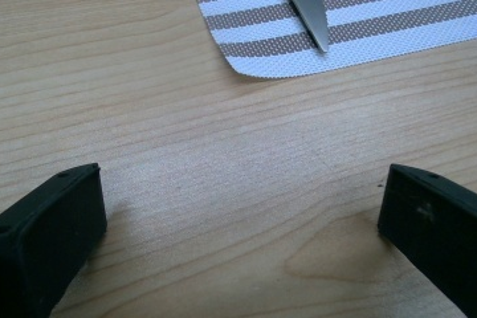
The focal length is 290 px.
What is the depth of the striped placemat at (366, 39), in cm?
13.8
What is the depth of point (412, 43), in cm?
13.5
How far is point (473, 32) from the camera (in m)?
0.14
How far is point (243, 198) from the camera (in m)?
0.10
